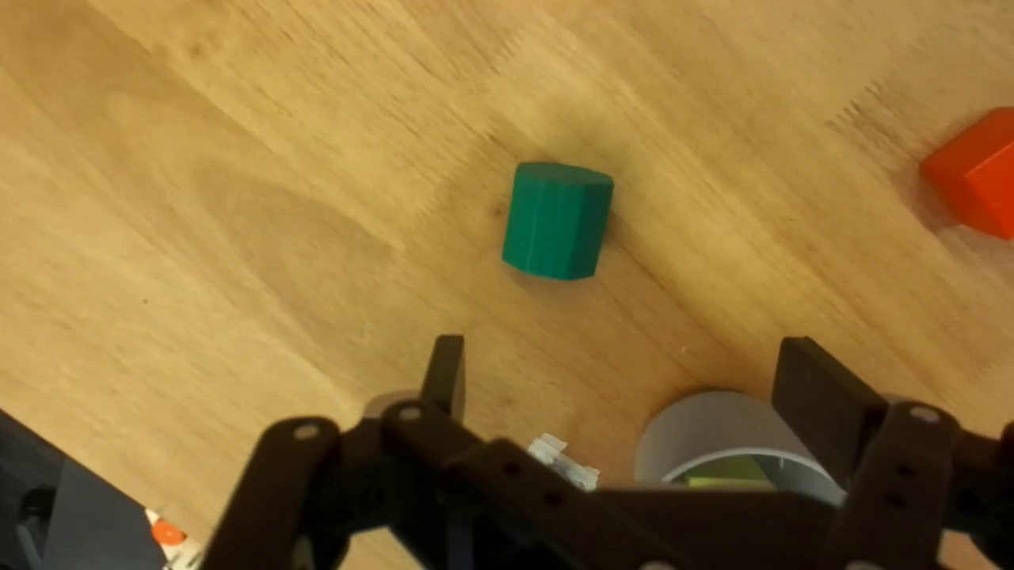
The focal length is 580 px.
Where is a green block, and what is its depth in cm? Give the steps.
Location: (561, 199)
Endpoints: (509, 213), (605, 228)
Size in the image = sqrt((605 - 509)^2 + (228 - 213)^2) = 97 px
Actual size ≈ 3.7 cm
Distance = focal length * actual size / size in the image = 580 * 3.7 / 97 = 22.1 cm
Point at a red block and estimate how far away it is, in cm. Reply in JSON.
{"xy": [970, 169], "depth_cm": 20.0}
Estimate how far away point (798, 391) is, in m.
0.15
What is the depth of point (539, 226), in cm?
21.4
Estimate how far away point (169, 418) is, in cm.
30.8
